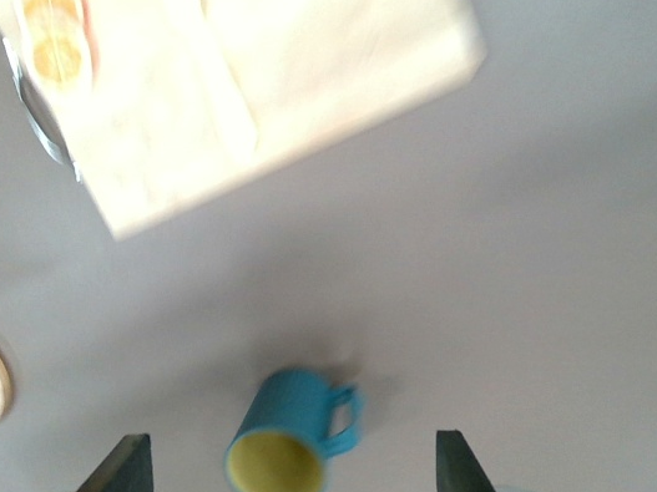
The actual distance between point (142, 268) and point (370, 314) is close to 21 cm.
The front-to-back separation from point (641, 138) back to point (142, 268) is 7 cm.
The distance of point (394, 126) from point (178, 407) is about 34 cm.
Point (39, 6) and point (641, 138) sit about 46 cm from each other.
The photo places point (30, 3) at a depth of 37 cm.
Seen from the camera, point (178, 407) lies further off than point (39, 6) by about 11 cm.
The z-distance from the camera to point (370, 314) is 42 cm.
